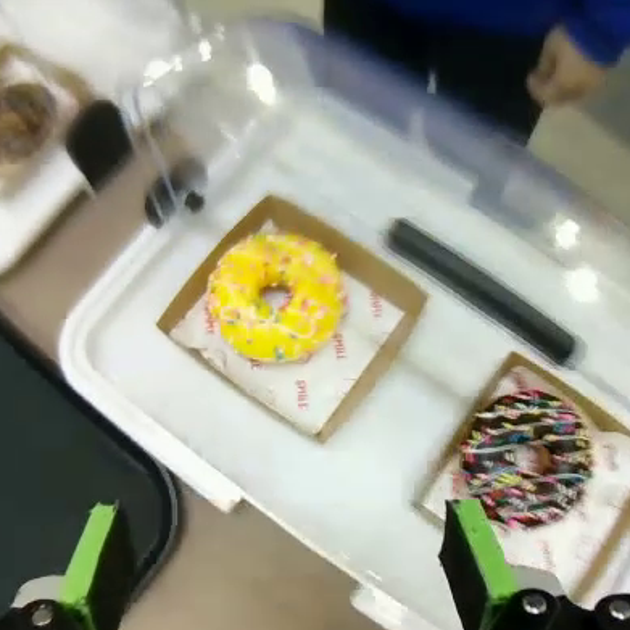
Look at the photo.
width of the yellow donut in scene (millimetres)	92
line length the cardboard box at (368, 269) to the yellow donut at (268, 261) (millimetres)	72
